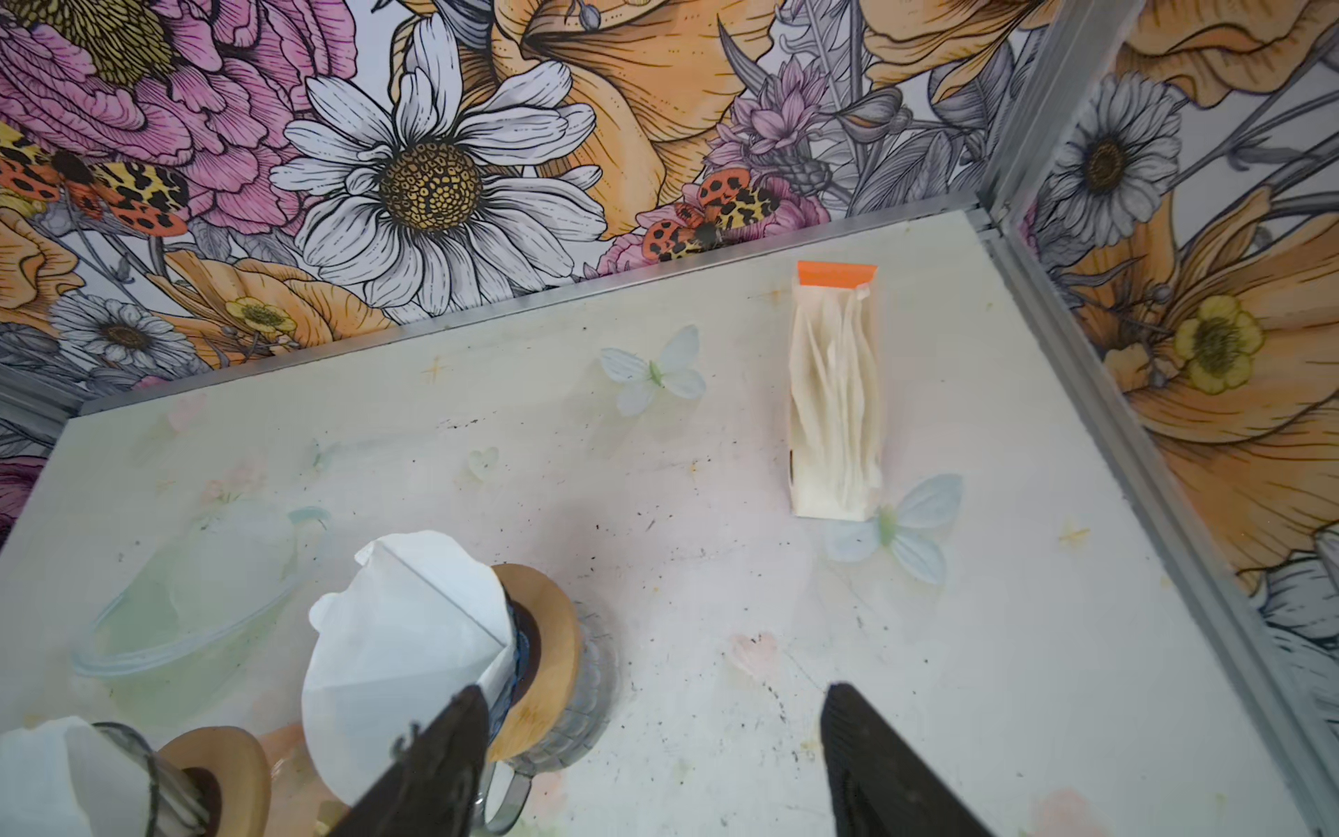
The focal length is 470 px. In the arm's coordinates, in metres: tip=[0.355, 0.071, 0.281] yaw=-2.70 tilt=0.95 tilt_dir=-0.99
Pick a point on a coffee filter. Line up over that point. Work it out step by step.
Coffee filter: pixel (397, 638)
Where the gripper would land: (724, 699)
Gap right in the picture: about -0.140 m
Gap up in the picture: about 0.025 m
Picture right, in the arm's axes = (cos(yaw), sin(yaw)) = (cos(-2.70), sin(-2.70)) = (-0.904, -0.427)
Picture up, in the arm's axes = (-sin(yaw), cos(yaw)) = (0.427, -0.904)
Move = gap right * picture right + gap up * picture up = -0.140 * (-0.904, -0.427) + 0.025 * (0.427, -0.904) = (0.137, 0.037) m
Target = tip + move = (0.355, 0.071) + (0.137, 0.037) = (0.492, 0.108) m
Distance to move = sqrt(0.137^2 + 0.037^2) = 0.142 m
Lined up to begin with (within 0.02 m)? 0.142 >= 0.02, so no
